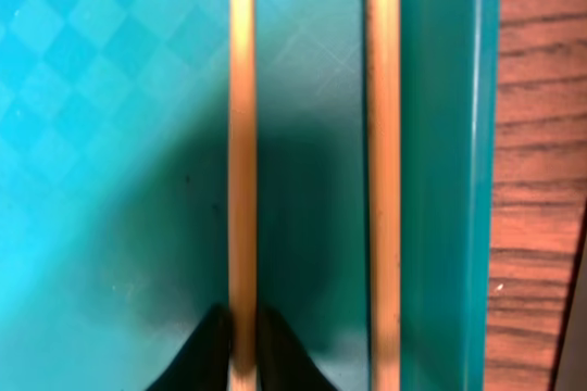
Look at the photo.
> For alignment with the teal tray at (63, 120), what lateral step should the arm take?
left 5.0 cm
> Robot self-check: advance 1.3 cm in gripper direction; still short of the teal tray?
yes
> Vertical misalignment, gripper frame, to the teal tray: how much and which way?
up 4.9 cm
